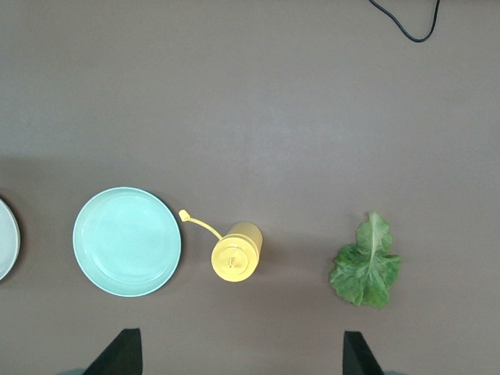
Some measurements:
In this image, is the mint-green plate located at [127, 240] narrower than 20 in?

yes

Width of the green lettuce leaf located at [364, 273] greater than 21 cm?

no

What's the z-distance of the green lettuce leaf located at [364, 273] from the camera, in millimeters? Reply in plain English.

The distance from the camera to the green lettuce leaf located at [364, 273] is 601 mm.

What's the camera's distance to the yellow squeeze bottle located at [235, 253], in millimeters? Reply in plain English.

The yellow squeeze bottle located at [235, 253] sits 450 mm from the camera.

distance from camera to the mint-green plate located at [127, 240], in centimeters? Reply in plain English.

The mint-green plate located at [127, 240] is at a depth of 62.8 cm.

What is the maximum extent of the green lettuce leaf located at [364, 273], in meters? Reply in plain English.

The length of the green lettuce leaf located at [364, 273] is about 0.159 m.

